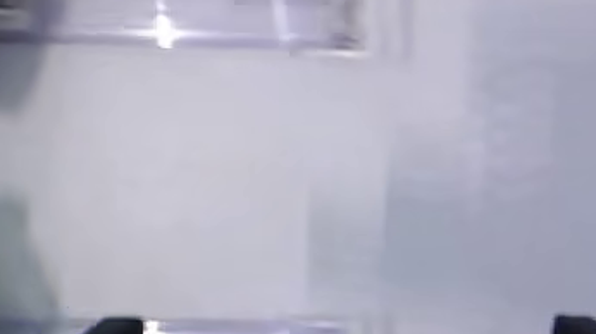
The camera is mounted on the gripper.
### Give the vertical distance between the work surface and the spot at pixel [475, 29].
0.0 cm

